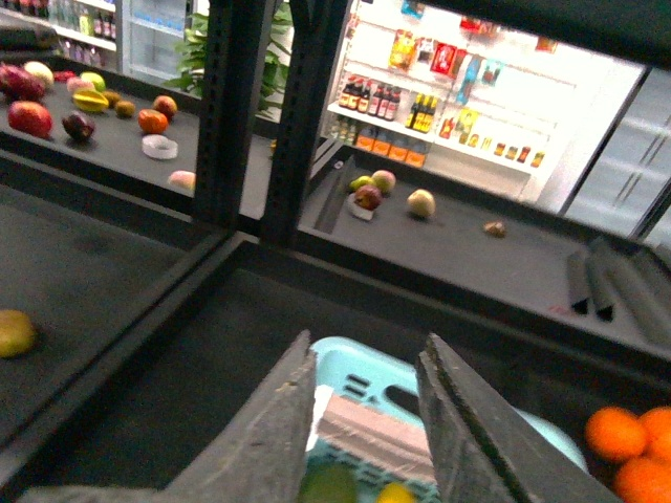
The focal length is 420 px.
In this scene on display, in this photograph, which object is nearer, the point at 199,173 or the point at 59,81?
the point at 199,173

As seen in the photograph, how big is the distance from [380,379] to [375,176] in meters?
1.079

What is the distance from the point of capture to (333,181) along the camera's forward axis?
4.815 ft

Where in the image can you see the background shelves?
(419, 105)

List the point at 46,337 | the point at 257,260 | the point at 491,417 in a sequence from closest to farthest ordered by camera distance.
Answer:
the point at 491,417 → the point at 46,337 → the point at 257,260

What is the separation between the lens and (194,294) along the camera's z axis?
70.2 centimetres

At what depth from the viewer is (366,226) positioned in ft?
4.011

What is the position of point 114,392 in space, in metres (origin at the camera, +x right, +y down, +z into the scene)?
(-0.286, 0.176, 0.540)

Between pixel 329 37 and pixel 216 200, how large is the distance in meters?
0.377

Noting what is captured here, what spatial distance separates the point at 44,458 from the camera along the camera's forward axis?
1.443 ft

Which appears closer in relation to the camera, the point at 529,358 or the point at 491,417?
the point at 491,417

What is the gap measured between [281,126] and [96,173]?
0.515 meters

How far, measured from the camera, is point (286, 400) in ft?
0.252

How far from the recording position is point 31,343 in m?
0.579

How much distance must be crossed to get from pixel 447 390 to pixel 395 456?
0.187 metres

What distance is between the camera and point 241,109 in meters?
0.767

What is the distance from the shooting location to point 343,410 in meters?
0.257

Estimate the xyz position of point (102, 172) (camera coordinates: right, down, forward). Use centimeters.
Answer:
(-54.4, -19.8, 97.1)
